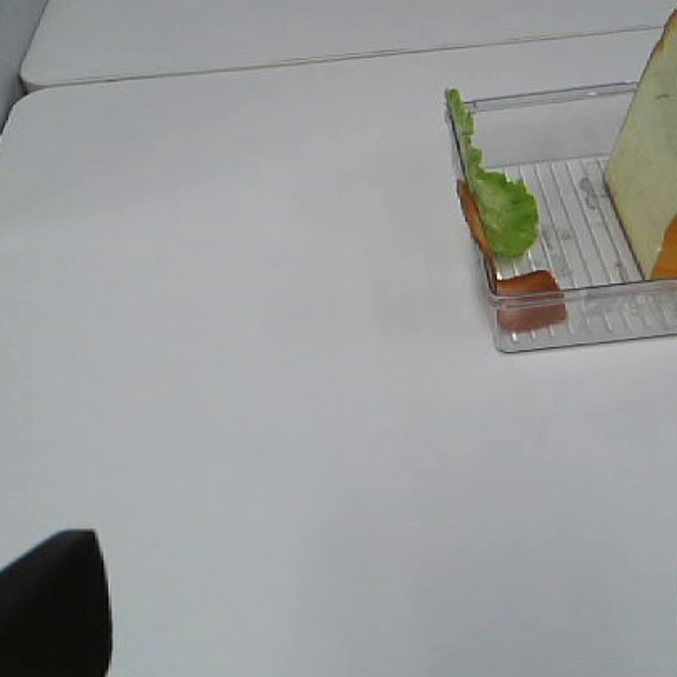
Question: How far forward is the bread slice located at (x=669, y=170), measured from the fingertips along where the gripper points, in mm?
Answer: around 368mm

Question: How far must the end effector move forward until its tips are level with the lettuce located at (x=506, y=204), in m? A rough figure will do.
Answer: around 0.39m

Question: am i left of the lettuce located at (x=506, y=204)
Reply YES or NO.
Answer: YES

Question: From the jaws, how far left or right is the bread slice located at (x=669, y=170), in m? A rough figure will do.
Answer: right by 0.16m

